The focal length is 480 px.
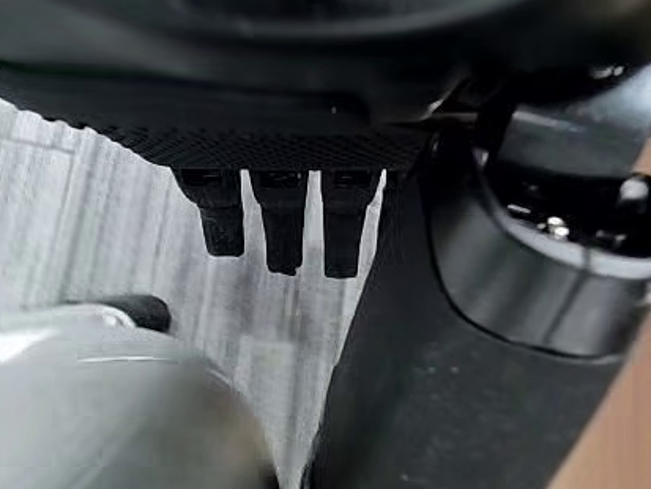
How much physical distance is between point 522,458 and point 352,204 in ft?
0.296

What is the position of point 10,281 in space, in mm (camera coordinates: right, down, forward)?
(-359, 43, 549)

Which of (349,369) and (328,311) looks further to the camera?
(328,311)

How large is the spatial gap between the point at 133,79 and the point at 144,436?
76 millimetres

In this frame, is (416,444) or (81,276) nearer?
(416,444)

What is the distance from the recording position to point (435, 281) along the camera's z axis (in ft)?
0.179

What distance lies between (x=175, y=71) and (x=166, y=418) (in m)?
0.082

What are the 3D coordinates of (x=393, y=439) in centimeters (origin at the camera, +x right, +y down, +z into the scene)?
(0.9, 2.6, 6.3)

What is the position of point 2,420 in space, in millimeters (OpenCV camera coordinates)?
(-68, 37, 100)

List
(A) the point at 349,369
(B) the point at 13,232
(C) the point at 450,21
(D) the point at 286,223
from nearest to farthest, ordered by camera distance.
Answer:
(C) the point at 450,21
(A) the point at 349,369
(D) the point at 286,223
(B) the point at 13,232

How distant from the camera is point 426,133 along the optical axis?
7.3cm

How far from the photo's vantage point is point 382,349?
0.207 ft

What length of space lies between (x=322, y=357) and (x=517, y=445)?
1.886 ft

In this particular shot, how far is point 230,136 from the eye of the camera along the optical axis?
0.081m

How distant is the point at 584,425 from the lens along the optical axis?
0.058 metres

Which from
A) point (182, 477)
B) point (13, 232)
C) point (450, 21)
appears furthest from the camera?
point (13, 232)

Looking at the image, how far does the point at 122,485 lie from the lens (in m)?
0.087

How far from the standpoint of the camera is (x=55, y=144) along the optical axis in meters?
0.601

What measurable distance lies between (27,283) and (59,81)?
0.588 m

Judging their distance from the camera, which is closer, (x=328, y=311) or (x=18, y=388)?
(x=18, y=388)

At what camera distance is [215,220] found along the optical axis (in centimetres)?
15.3

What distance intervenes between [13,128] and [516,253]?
2.261ft

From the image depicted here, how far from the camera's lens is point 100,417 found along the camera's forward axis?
103 mm
